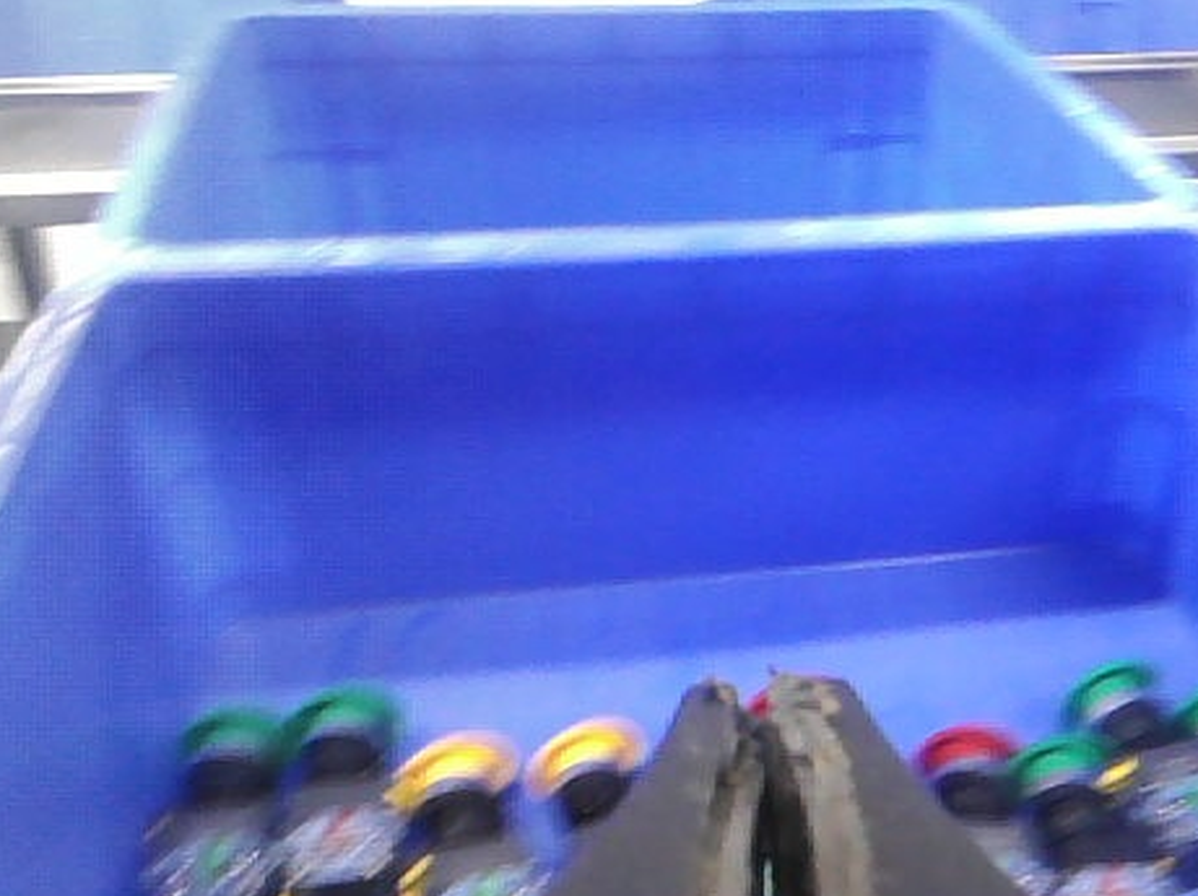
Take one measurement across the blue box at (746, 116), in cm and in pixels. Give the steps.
Physical size: about 43.1 cm
Endpoints: (160, 129), (1103, 109)
Size in the image = sqrt((1103 - 160)^2 + (129 - 109)^2) = 943 px
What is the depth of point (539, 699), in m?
0.495
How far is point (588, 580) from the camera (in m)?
0.546
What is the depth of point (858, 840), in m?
0.084
